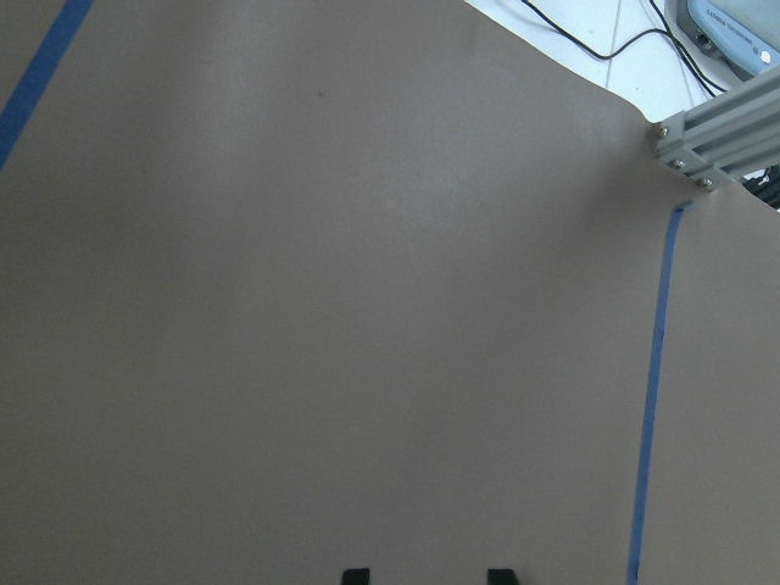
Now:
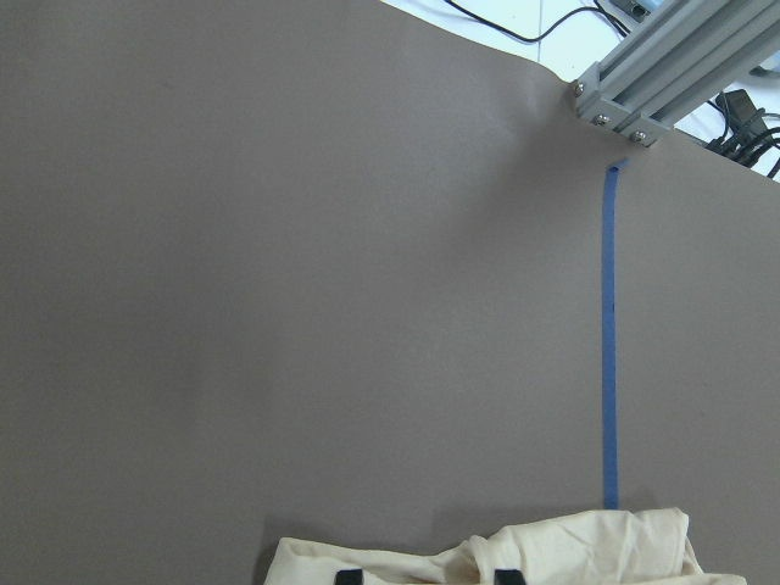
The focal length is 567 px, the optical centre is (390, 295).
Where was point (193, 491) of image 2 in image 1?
[324, 465]
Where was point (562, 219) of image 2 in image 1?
[631, 253]
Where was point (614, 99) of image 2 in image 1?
[694, 149]
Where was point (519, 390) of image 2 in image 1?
[581, 403]
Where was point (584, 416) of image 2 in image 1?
[629, 430]
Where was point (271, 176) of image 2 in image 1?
[399, 189]
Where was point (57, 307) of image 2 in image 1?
[224, 294]
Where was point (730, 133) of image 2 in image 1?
[767, 178]
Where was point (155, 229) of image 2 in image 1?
[304, 230]
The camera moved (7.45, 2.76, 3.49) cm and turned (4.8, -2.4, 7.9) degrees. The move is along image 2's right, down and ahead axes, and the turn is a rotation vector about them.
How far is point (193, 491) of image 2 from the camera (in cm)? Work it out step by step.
In image 1: (324, 465)
Lens distortion: small
Without the rotation = (324, 465) rotated by (-4.8, 2.4, -7.9) degrees = (374, 524)
Disparity in x = 374 − 193 = 181 px
Pixels from centre = 374 − 390 = -16 px
Depth = (focal length × move right − pixels from centre × move ahead) / disparity = (567 × 7.45 − (-16) × 3.49) / 181 = (4224.15 − (-55.84)) / 181 = 4279.99 / 181 = 23.6 cm
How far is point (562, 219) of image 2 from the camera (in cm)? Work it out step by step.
In image 1: (631, 253)
Lens distortion: small
Without the rotation = (631, 253) rotated by (-4.8, 2.4, -7.9) degrees = (653, 265)
Disparity in x = 653 − 562 = 91 px
Pixels from centre = 653 − 390 = 263 px
Depth = (focal length × move right − pixels from centre × move ahead) / disparity = (567 × 7.45 − 263 × 3.49) / 91 = (4224.15 − 917.87) / 91 = 3306.28 / 91 = 36.3 cm
